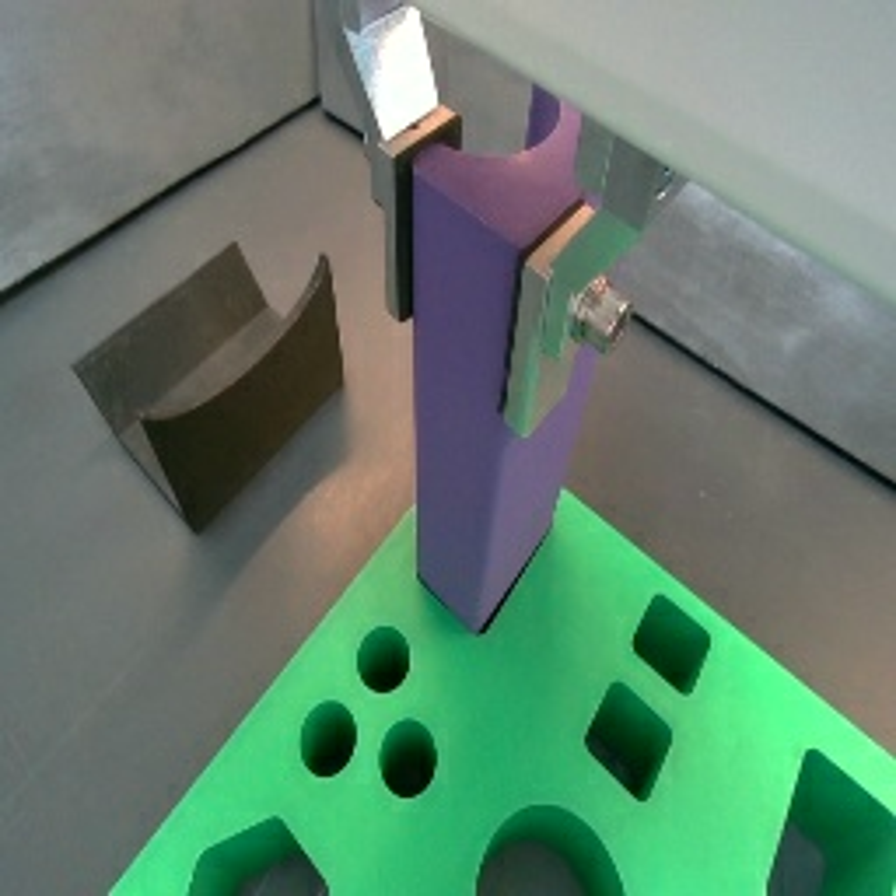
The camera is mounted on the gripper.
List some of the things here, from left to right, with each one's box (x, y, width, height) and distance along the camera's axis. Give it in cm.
- dark brown curved block: [74, 245, 269, 287]; 36.0 cm
- green board with holes: [116, 494, 780, 402]; 24.5 cm

